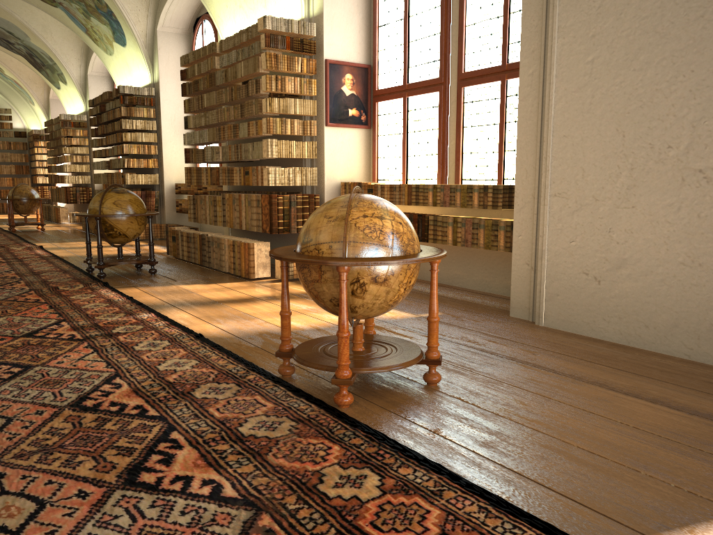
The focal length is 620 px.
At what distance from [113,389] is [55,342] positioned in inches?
64.9

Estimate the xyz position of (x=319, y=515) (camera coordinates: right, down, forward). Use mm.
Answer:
(-163, 1033, 2703)

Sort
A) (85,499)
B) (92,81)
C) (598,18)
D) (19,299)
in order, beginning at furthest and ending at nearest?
(92,81) > (19,299) > (598,18) > (85,499)

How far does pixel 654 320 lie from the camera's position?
212 inches

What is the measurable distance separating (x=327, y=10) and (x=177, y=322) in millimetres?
5602

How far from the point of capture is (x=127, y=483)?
9.80ft

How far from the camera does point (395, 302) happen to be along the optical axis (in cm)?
432

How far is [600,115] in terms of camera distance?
5632 millimetres

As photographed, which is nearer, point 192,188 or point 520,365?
point 520,365

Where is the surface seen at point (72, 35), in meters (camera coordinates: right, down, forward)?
(-9.56, -8.22, 20.75)

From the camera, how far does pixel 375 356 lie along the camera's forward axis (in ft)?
14.5

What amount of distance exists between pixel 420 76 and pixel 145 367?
6099 millimetres

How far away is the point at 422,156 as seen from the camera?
29.9 ft

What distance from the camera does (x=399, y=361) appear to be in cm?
428

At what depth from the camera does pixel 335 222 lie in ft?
13.5

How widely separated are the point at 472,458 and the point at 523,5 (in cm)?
494

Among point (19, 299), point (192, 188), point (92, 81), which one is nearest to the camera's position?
point (19, 299)

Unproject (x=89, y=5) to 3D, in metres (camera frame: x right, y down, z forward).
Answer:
(-6.88, -7.06, 15.91)

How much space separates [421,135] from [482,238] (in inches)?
94.2

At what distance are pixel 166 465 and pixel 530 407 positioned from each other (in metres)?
2.32

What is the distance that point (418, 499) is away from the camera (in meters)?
2.85

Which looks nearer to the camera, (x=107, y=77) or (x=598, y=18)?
(x=598, y=18)

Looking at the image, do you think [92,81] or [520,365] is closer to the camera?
[520,365]
